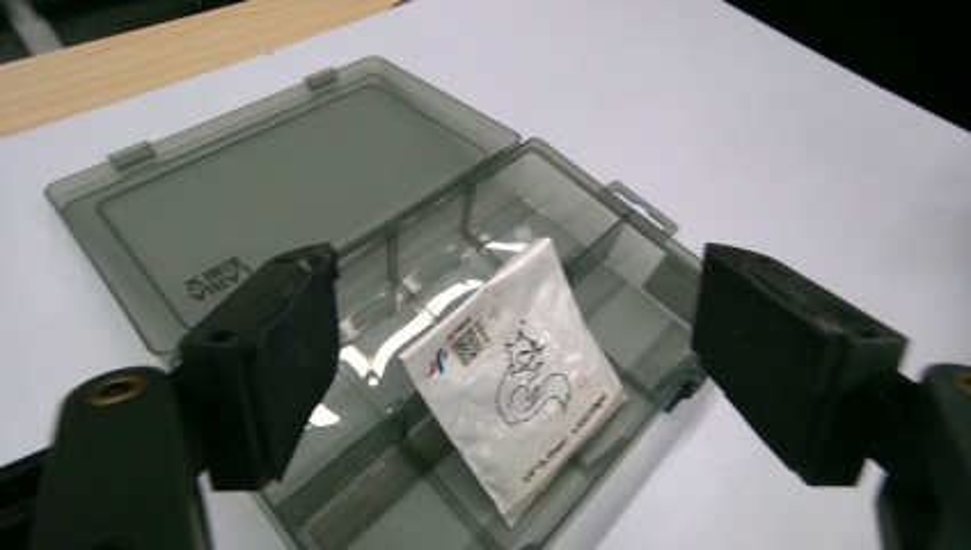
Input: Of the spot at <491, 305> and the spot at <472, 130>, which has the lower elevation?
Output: The spot at <472, 130>
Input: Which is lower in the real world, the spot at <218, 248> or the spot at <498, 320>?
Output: The spot at <218, 248>
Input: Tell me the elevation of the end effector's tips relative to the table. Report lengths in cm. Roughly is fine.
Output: 12 cm
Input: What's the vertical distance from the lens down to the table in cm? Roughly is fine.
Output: 21 cm
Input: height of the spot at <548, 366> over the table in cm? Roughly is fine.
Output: 3 cm
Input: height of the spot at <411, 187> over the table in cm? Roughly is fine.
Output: 0 cm
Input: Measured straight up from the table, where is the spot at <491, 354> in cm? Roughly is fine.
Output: 4 cm
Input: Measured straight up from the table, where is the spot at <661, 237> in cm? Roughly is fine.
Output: 4 cm
